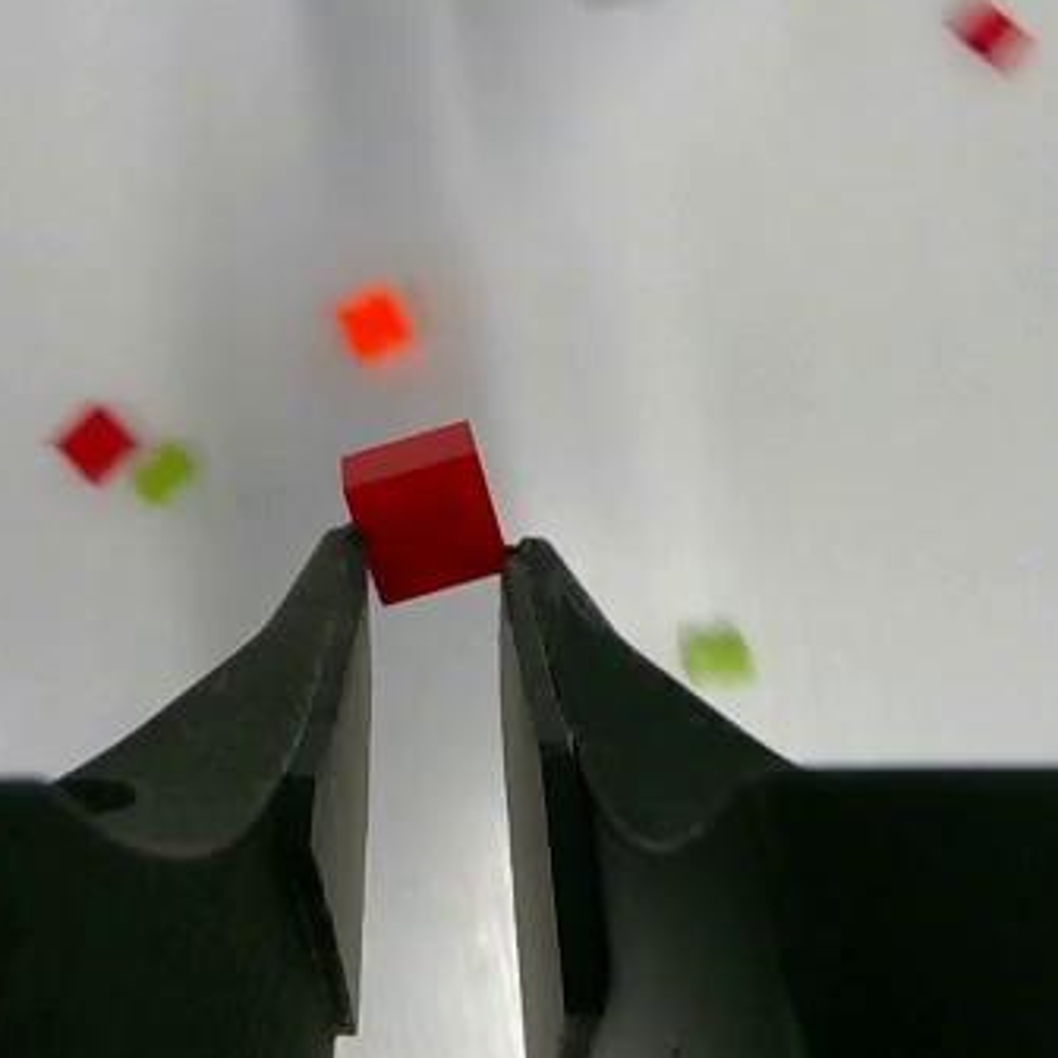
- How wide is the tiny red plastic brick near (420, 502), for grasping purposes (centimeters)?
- Approx. 1.5 cm.
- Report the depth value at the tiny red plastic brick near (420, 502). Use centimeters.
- Approx. 14.1 cm.
